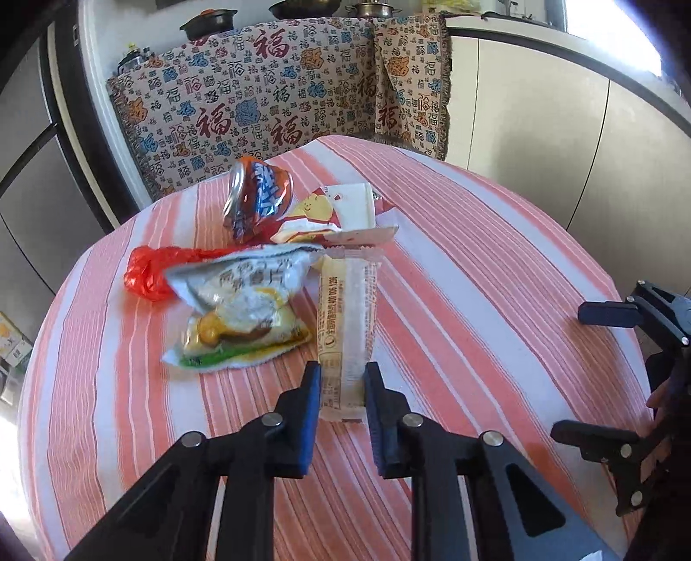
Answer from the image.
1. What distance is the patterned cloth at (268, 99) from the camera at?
0.69 meters
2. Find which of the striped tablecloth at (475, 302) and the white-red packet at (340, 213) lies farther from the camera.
the white-red packet
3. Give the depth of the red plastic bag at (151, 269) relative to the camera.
0.16 meters
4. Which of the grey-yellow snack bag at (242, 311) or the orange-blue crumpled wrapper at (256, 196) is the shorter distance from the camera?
the grey-yellow snack bag
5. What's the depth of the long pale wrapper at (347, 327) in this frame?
0.12 meters
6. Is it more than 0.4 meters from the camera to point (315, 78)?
yep
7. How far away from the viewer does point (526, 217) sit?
0.21 meters
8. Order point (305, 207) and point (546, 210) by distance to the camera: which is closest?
point (305, 207)
